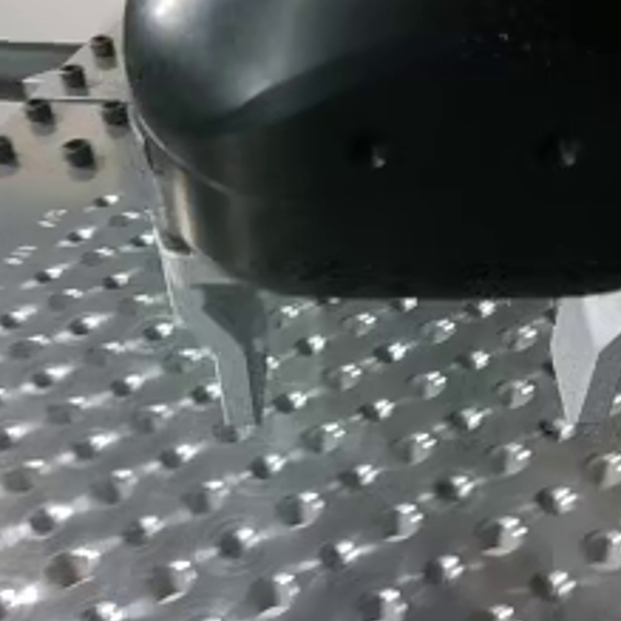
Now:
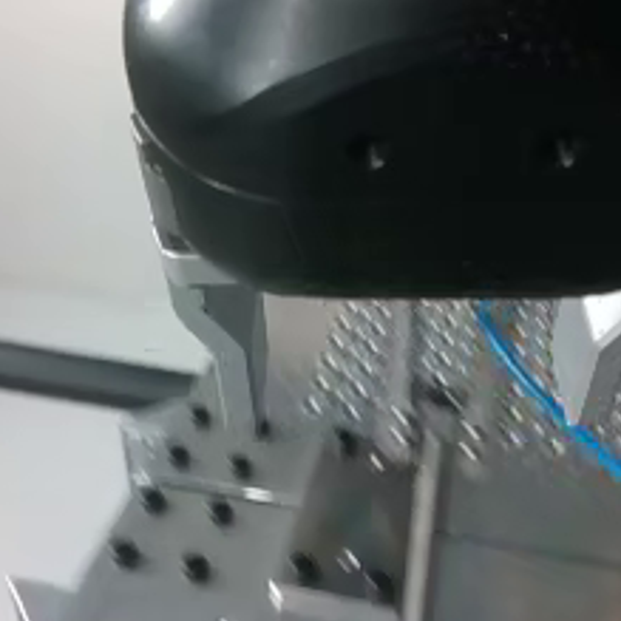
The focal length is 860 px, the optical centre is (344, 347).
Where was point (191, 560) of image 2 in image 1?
[75, 149]
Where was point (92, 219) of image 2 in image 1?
hidden
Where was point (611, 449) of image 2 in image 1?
hidden
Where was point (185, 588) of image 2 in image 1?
[66, 174]
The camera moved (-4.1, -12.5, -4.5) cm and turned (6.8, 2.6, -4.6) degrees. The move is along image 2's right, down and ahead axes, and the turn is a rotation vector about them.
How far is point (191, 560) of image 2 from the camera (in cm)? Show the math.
Same point in image 1: (75, 149)
Lens distortion: small
Corrected for the turn = (75, 149) rotated by (-6.8, -2.6, 4.6) degrees = (51, 230)
Disparity in y = 230 - 560 = -330 px
Pixels from centre = 230 - 347 = -117 px
Depth = (focal length × move down - pixels from centre × move ahead) / disparity = (860 × (-12.5) - (-117) × (-4.5)) / (-330) = (-10750 - 526.5) / (-330) = -11276.5 / (-330) = 34.2 cm
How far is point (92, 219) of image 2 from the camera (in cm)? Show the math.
Same point in image 1: hidden, so can't triangulate
Depth ≈ 176.7 cm
